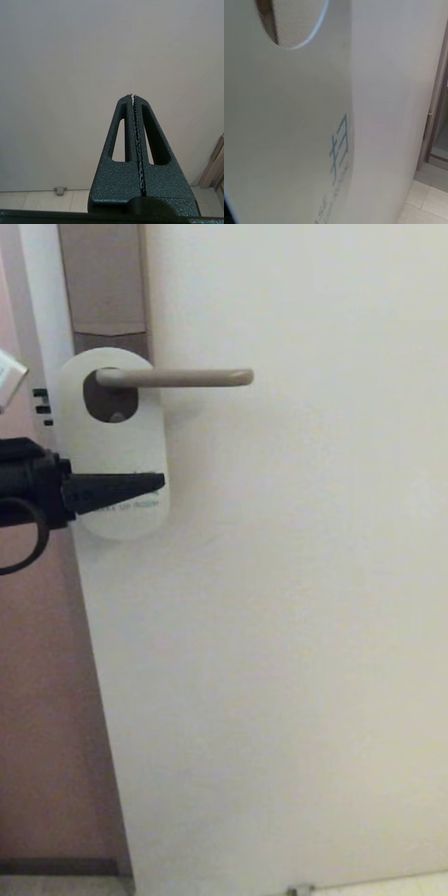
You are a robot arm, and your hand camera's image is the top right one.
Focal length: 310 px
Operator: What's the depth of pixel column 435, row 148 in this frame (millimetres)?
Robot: Approximately 1246 millimeters.
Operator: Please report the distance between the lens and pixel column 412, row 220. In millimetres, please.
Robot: Approximately 1054 millimeters.
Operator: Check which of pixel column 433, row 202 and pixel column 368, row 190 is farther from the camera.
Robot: Pixel column 433, row 202.
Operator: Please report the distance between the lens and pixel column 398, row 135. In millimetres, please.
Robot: Approximately 627 millimeters.
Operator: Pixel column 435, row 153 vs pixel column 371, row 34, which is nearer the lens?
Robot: Pixel column 371, row 34.
